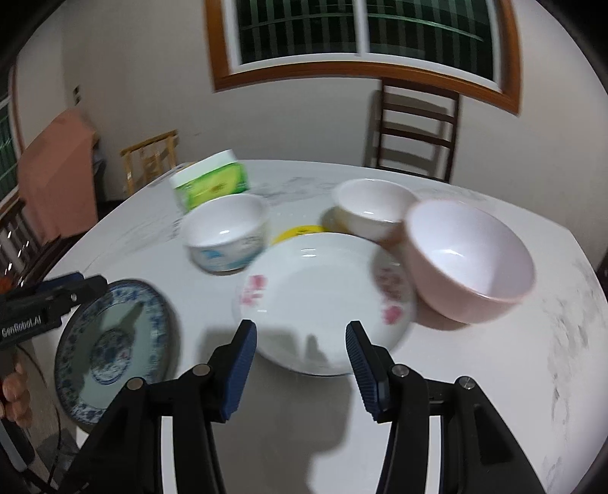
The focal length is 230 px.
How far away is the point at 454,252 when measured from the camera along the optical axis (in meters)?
0.246

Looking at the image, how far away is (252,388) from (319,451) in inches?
3.10

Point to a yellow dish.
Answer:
(300,231)

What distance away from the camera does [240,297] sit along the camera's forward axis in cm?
21.6

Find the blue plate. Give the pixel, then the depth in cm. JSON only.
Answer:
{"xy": [114, 346], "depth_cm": 19.1}

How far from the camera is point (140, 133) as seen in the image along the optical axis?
1212 mm

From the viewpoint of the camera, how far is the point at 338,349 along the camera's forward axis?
0.198 metres

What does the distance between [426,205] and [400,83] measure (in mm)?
808

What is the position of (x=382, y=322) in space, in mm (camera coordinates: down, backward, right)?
(58, -209, 79)

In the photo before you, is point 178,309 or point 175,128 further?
point 175,128

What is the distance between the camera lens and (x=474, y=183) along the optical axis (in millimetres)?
849

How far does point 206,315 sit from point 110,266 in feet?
0.841

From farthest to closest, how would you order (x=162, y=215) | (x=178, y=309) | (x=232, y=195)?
(x=162, y=215)
(x=232, y=195)
(x=178, y=309)

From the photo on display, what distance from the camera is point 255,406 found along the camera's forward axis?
0.533 ft

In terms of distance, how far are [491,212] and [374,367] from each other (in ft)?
1.580

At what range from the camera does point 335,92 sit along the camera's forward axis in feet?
2.694

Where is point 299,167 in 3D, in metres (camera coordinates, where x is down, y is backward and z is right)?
(-0.232, -0.534, -0.003)

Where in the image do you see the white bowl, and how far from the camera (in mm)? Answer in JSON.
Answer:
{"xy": [372, 209], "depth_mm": 328}

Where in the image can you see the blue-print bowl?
(228, 236)

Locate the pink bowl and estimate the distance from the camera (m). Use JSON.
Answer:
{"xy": [471, 262], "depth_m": 0.236}

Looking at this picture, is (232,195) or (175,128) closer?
(232,195)

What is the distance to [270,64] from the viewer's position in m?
0.805

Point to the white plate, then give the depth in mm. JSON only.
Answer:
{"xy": [323, 300], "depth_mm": 240}
